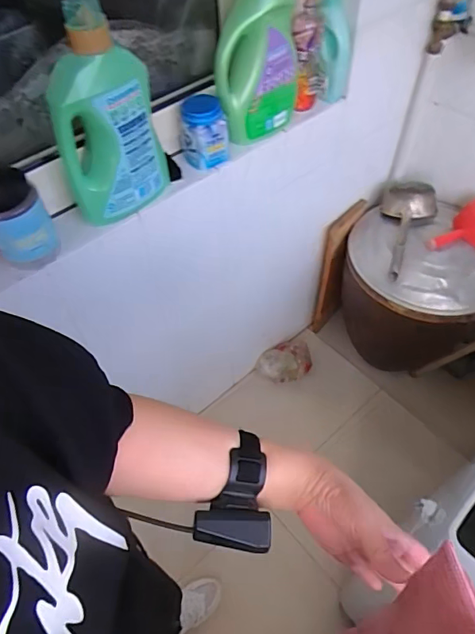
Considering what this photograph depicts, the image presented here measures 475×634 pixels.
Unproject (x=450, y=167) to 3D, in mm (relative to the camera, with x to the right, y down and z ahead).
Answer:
(655, -460, 1403)

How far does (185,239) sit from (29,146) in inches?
15.54

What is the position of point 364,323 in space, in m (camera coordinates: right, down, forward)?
(0.430, 0.024, 1.528)

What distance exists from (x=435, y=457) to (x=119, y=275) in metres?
1.139

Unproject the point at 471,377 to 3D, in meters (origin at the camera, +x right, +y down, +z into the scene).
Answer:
(0.859, 0.223, 1.664)

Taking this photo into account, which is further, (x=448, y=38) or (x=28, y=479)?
(x=448, y=38)

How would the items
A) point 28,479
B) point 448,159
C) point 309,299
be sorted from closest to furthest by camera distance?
1. point 28,479
2. point 448,159
3. point 309,299

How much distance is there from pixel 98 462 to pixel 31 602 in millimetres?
116

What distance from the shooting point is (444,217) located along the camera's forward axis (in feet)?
4.460

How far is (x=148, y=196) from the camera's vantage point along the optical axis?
0.831 metres

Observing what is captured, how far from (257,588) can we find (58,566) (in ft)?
3.758

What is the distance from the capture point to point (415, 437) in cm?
149.9

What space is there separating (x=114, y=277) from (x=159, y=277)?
0.122 meters

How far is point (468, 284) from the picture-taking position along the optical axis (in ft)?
4.013

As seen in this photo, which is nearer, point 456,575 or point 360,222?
point 456,575

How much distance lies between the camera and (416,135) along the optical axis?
4.597 feet

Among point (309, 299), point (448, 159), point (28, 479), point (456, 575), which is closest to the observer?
point (28, 479)

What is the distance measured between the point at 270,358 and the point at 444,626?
4.313 feet

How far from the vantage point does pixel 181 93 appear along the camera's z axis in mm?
890

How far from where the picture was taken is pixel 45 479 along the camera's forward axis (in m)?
0.290

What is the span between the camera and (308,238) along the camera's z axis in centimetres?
147.4

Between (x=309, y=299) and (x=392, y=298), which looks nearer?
(x=392, y=298)

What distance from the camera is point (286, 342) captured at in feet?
5.256
